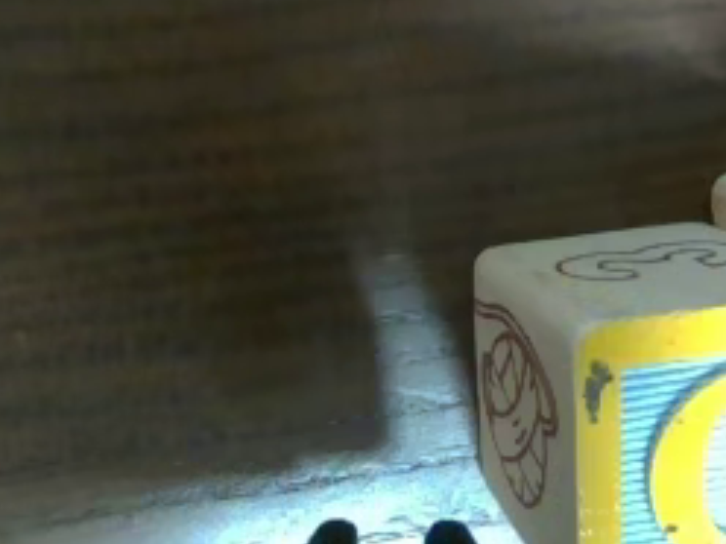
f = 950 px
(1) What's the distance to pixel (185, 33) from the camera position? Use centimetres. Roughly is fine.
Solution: roughly 10 centimetres
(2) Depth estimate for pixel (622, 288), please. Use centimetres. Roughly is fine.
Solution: roughly 9 centimetres
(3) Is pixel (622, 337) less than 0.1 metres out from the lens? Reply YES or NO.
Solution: YES
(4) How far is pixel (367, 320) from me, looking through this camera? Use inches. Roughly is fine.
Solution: roughly 4 inches
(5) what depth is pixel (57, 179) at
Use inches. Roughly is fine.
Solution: roughly 4 inches
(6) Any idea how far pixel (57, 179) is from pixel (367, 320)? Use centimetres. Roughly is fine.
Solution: roughly 4 centimetres
